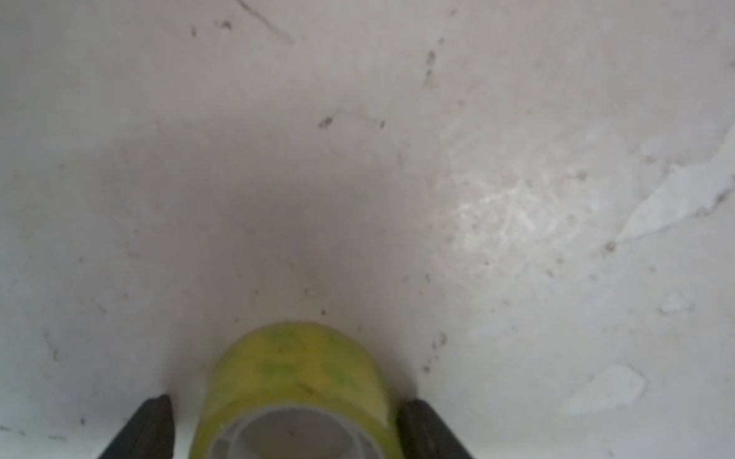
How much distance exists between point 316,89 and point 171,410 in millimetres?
70

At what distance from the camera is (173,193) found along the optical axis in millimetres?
77

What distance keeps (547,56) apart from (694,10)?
0.076ft

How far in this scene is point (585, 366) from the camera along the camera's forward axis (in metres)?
0.104

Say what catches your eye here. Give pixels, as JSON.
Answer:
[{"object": "yellow-green transparent tape roll", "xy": [294, 439]}]

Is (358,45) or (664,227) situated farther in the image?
(664,227)

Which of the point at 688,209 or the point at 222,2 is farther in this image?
the point at 688,209

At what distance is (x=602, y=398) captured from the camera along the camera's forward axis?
10.8 centimetres

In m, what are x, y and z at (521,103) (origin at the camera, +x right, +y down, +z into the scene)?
(0.026, -0.021, 0.079)

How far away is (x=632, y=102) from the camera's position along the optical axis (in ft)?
0.268

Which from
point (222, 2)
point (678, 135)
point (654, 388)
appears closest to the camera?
point (222, 2)

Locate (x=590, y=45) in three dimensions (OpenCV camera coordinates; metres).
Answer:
(0.037, -0.030, 0.077)

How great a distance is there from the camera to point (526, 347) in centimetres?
10.0

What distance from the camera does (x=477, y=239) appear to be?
8.9 cm

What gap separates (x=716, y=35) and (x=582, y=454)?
0.086m

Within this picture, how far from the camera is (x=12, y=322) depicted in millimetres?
83

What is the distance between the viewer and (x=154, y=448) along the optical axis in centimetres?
7.7

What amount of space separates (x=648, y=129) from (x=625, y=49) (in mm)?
15
